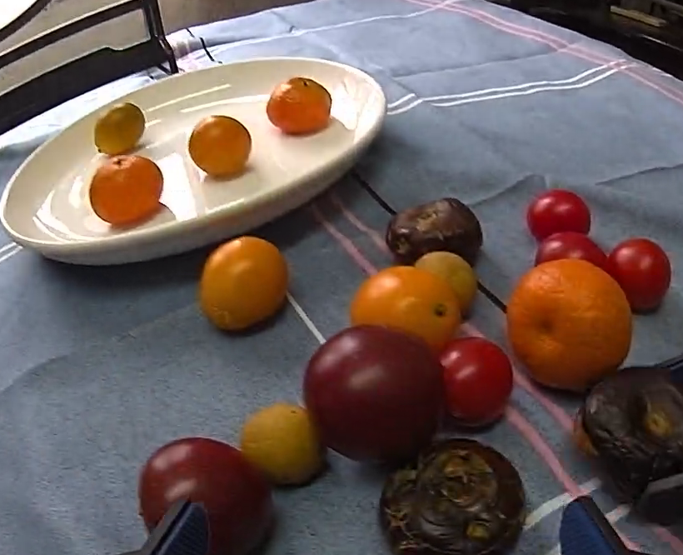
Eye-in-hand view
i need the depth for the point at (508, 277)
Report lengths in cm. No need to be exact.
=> ~22 cm
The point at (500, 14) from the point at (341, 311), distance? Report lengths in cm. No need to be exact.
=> ~54 cm
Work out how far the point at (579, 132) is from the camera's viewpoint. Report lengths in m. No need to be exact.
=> ~0.33 m
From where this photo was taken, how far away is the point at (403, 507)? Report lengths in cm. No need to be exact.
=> ~13 cm
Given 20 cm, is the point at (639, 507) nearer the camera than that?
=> yes
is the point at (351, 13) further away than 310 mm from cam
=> yes
